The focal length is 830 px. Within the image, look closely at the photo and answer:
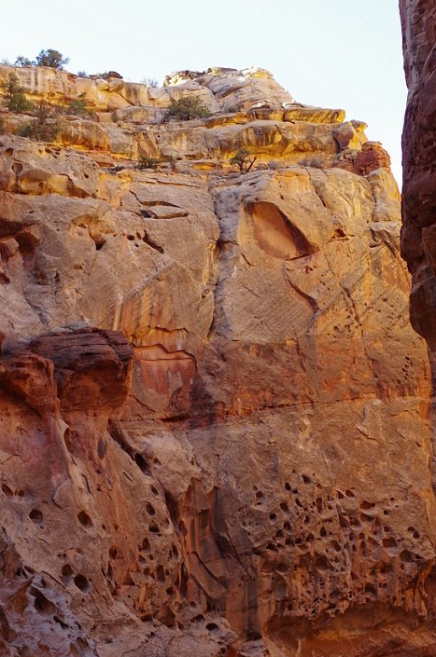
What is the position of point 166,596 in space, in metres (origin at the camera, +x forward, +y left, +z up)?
(16.75, 1.02, -5.37)

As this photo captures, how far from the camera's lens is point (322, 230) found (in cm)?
2221

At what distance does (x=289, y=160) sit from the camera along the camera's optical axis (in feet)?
83.5

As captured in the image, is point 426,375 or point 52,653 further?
point 426,375

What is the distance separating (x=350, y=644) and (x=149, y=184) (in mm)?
12495

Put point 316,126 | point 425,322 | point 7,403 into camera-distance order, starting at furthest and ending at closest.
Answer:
point 316,126 > point 7,403 > point 425,322

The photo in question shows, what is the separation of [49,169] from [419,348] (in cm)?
1052

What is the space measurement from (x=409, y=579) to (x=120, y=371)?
8469 millimetres

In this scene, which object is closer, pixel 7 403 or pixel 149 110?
pixel 7 403

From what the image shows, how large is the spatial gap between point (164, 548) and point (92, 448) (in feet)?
8.34

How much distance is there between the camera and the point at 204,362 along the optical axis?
19857mm

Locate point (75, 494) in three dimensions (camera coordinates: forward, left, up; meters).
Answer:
(15.72, 2.67, -3.11)

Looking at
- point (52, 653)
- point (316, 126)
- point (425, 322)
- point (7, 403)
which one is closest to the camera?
point (52, 653)

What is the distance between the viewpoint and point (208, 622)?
16.9m

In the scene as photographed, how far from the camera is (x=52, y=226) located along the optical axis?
19453 mm

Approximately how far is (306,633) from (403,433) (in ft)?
17.7

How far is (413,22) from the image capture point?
43.1 feet

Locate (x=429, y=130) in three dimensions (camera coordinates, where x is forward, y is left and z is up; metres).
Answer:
(11.05, -2.87, 2.70)

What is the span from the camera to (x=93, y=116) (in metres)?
28.1

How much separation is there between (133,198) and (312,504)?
900cm

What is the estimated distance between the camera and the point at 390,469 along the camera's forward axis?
20.2 metres

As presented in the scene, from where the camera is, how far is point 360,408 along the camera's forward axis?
20.8m

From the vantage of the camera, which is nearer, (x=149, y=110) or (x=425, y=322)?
(x=425, y=322)
